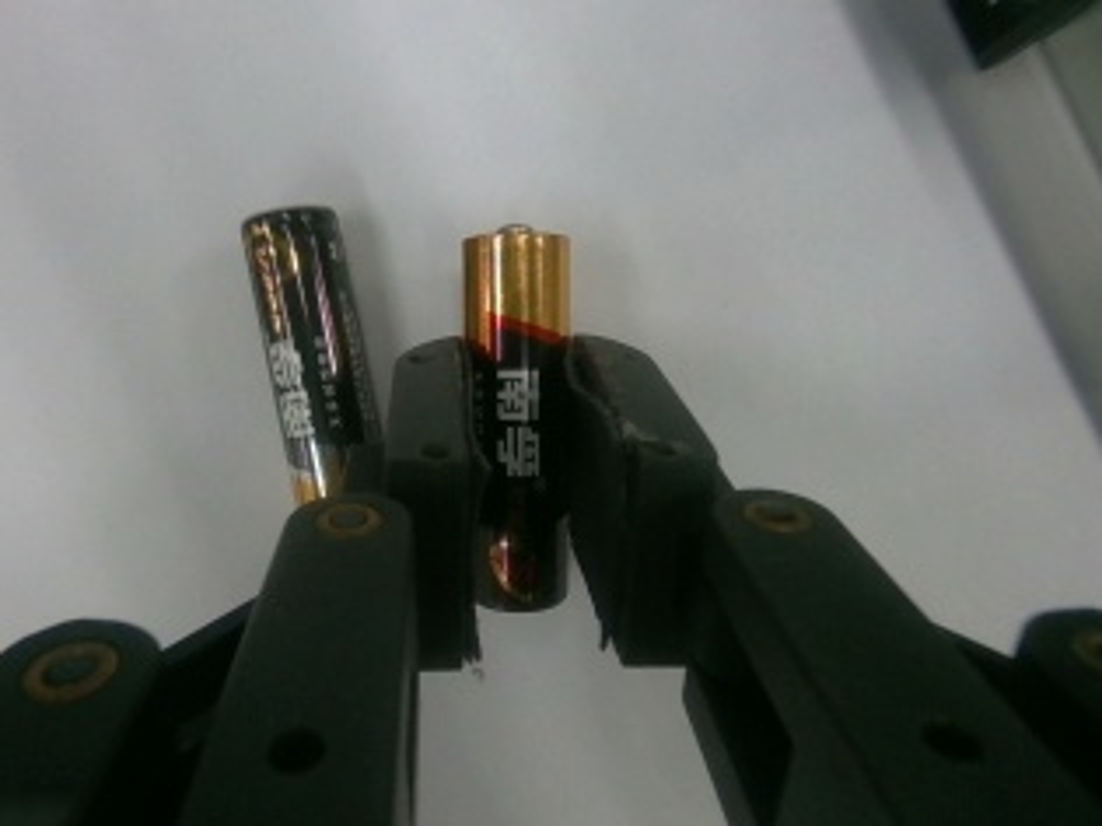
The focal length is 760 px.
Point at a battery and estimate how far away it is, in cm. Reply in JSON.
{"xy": [295, 239], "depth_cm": 10.5}
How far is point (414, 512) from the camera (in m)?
0.075
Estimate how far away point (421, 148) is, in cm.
11.4
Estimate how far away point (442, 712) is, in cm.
12.2
